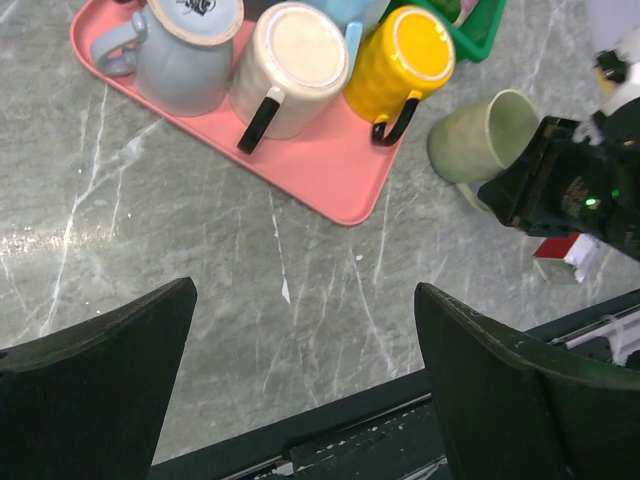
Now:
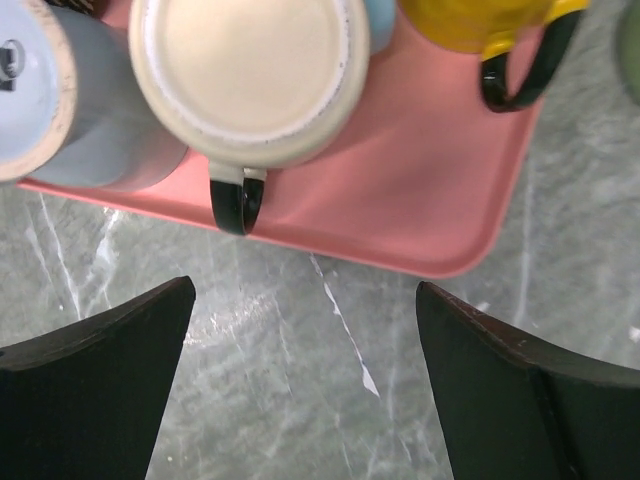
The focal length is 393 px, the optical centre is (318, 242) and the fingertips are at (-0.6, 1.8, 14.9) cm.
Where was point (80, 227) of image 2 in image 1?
[124, 123]
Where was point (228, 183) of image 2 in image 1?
[275, 101]
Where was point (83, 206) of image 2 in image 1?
[132, 112]
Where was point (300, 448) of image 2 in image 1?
[225, 336]
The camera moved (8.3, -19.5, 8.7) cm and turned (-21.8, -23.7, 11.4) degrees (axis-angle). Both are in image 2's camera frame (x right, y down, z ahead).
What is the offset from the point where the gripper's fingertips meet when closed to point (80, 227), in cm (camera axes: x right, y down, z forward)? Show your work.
Match in image 1: (124, 123)
Lens distortion: small
Without the rotation = (124, 123) rotated by (21.8, 23.7, -11.4) degrees = (248, -11)
Shift in y = -11 - 227 = -238 px
Pixels from centre = -11 - 242 = -253 px
Depth = (focal length * move down - pixels from centre * move ahead) / shift = (393 * (-19.5) - (-253) * 8.7) / (-238) = (-7663.5 - (-2201.1)) / (-238) = -5462.4 / (-238) = 23.0 cm
Right of the camera ≈ -14.2 cm
Down from the camera ≈ -0.9 cm
From the fingertips = (right, down, depth) - fingertips = (-14.2, -0.9, 23.0) - (-0.6, 1.8, 14.9) = (-13.6, -2.7, 8.1) cm
Is that point where the fingertips would close? no
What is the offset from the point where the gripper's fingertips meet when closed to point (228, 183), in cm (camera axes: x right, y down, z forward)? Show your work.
Match in image 1: (275, 101)
Lens distortion: small
Without the rotation = (275, 101) rotated by (21.8, 23.7, -11.4) degrees = (399, -118)
Shift in y = -118 - 183 = -301 px
Pixels from centre = -118 - 242 = -360 px
Depth = (focal length * move down - pixels from centre * move ahead) / shift = (393 * (-19.5) - (-360) * 8.7) / (-301) = (-7663.5 - (-3132)) / (-301) = -4531.5 / (-301) = 15.1 cm
Right of the camera = (x - centre x) * depth / focal length = (228 - 318) * 15.1 / 393 = -3.5 cm
Down from the camera = (y - centre y) * depth / focal length = (183 - 242) * 15.1 / 393 = -2.3 cm
From the fingertips = (right, down, depth) - fingertips = (-3.5, -2.3, 15.1) - (-0.6, 1.8, 14.9) = (-2.9, -4.1, 0.2) cm
Is that point where the fingertips would close? no
